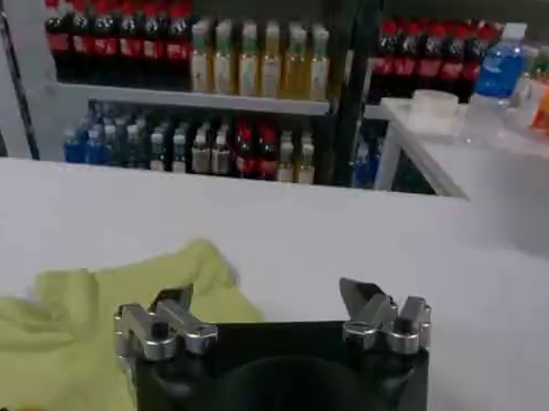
The distance between the lens and pixel <152, 217> is 39.3 centimetres.
The distance between the lens and pixel <502, 20> is 131.9 centimetres.
The distance between the lens and pixel <348, 39> is 99.7 centimetres.
The distance between the lens and pixel <25, 227> is 35.8 centimetres.
The distance between the lens and pixel <348, 25> is 99.8 centimetres.
The distance between the lens and pixel <522, 274> is 36.4 centimetres.
